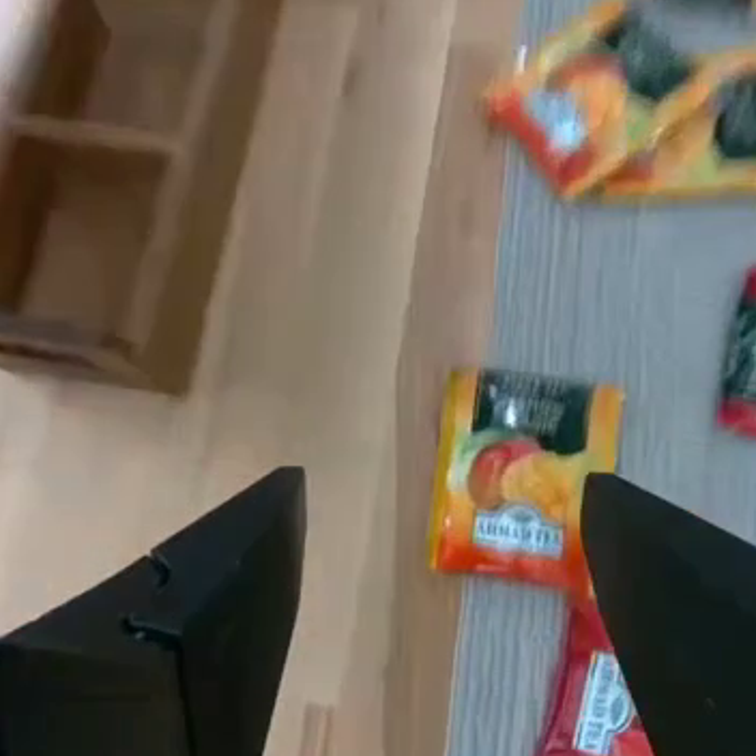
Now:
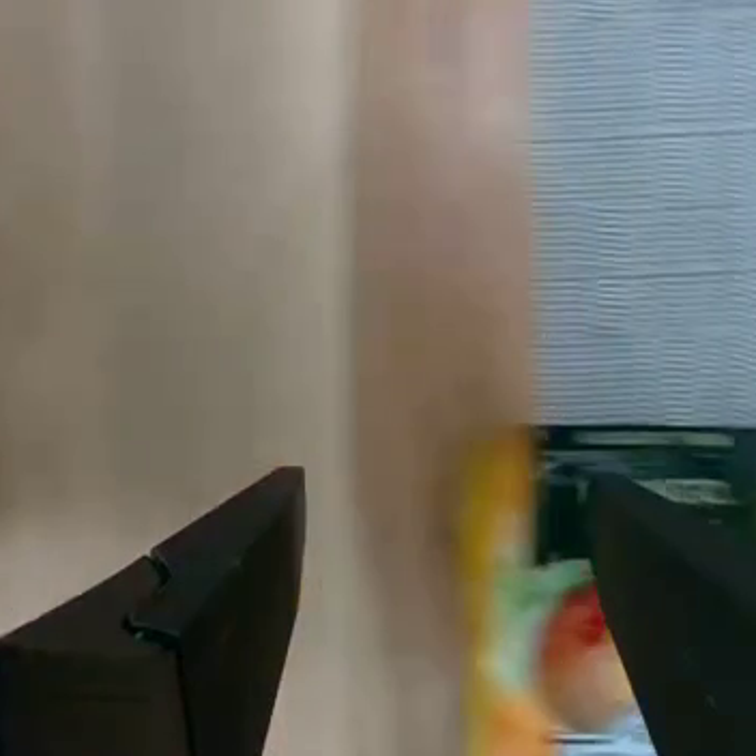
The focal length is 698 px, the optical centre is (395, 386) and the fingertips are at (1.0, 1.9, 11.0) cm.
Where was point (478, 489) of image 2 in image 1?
[450, 390]
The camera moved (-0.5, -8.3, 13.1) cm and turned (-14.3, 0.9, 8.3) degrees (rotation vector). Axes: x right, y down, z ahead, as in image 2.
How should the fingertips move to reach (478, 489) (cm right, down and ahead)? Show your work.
In image 1: (450, 390)
Lens distortion: small
Without the rotation = (450, 390) rotated by (14.3, -0.9, -8.3) degrees = (428, 205)
Shift in y = 205 - 489 = -284 px
Pixels from centre = 205 - 386 = -181 px
Depth = (focal length × move down - pixels from centre × move ahead) / shift = (698 × (-8.3) - (-181) × 13.1) / (-284) = (-5793.4 - (-2371.1)) / (-284) = -3422.3 / (-284) = 12.1 cm
Right of the camera = (x - centre x) × depth / focal length = (478 - 395) × 12.1 / 698 = 1.4 cm
Down from the camera = (y - centre y) × depth / focal length = (489 - 386) × 12.1 / 698 = 1.8 cm
From the fingertips = (right, down, depth) - fingertips = (1.4, 1.8, 12.1) - (1.0, 1.9, 11.0) = (0.4, -0.1, 1.1) cm
Between the fingers? maybe
